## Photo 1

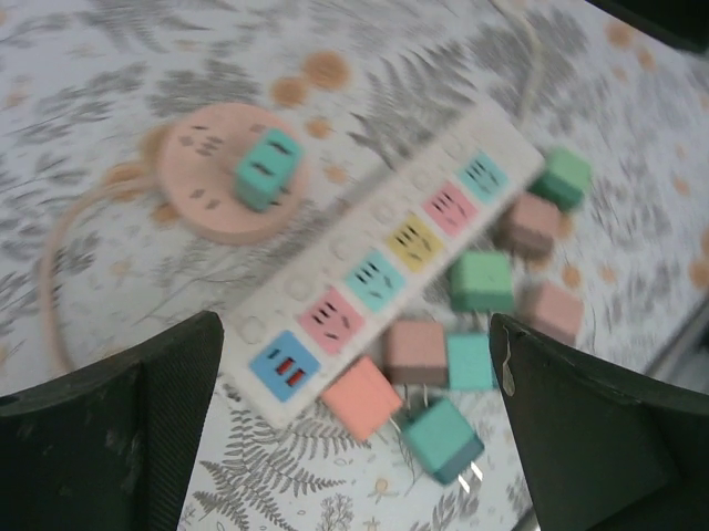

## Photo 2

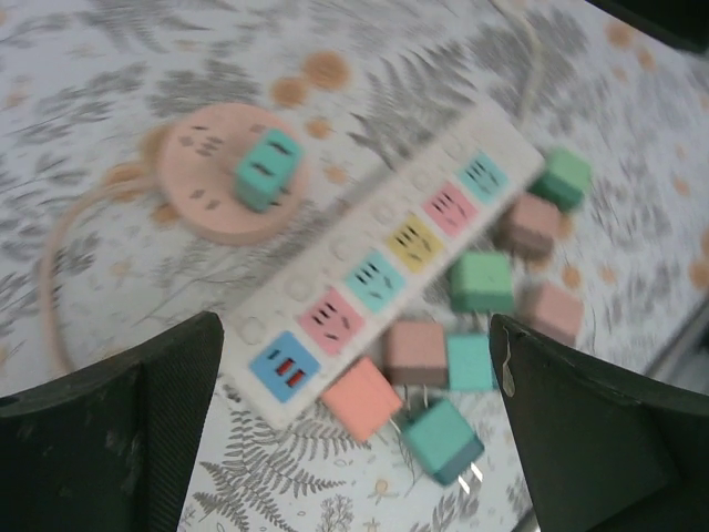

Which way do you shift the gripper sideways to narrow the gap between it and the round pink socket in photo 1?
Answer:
left
